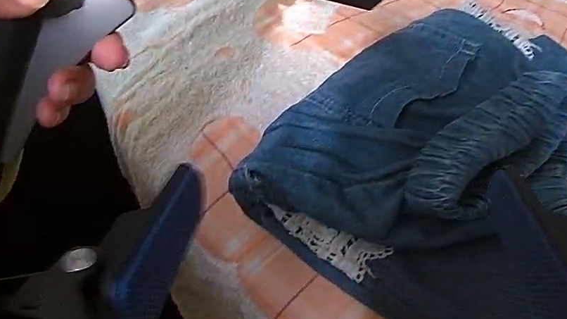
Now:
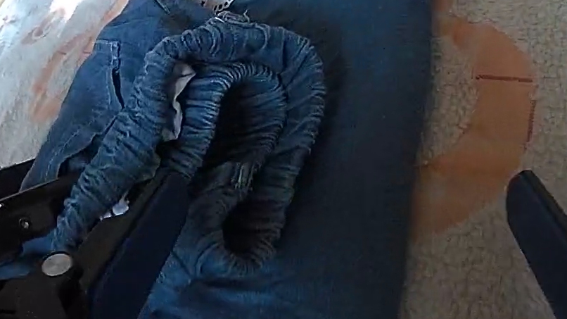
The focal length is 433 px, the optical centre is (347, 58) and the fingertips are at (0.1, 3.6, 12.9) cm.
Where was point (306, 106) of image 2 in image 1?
out of view
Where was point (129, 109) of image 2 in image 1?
[516, 99]
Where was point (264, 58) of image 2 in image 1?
out of view
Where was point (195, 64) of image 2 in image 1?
out of view
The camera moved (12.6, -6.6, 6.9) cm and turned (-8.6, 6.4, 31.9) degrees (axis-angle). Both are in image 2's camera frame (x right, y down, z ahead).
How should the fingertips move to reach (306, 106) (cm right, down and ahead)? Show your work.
Match in image 1: out of view, so can't triangulate
Depth by eye ≈ 14.9 cm
Right of the camera = (x - centre x) * depth / focal length = (306 - 347) * 14.9 / 433 = -1.4 cm
Down from the camera = (y - centre y) * depth / focal length = (106 - 58) * 14.9 / 433 = 1.7 cm
Offset = (right, down, depth) - fingertips = (-1.4, 1.7, 14.9) - (0.1, 3.6, 12.9) = (-1.5, -1.9, 2.0) cm
Between the fingers? no
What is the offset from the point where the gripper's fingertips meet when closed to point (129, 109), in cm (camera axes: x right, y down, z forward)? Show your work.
Match in image 1: (516, 99)
Lens distortion: too large to triangulate
Depth by eye ≈ 12.9 cm
Right of the camera ≈ -7.2 cm
Down from the camera ≈ 1.7 cm
Offset = (right, down, depth) - fingertips = (-7.2, 1.7, 12.9) - (0.1, 3.6, 12.9) = (-7.3, -1.9, 0.0) cm
Between the fingers? no
